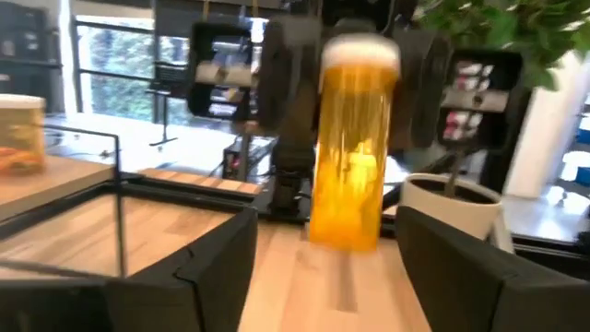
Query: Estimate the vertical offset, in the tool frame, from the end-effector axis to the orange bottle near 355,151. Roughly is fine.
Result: Up 29 millimetres
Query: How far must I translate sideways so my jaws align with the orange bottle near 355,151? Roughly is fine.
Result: Right 8 millimetres
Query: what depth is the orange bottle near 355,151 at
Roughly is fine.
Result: Approximately 93 millimetres
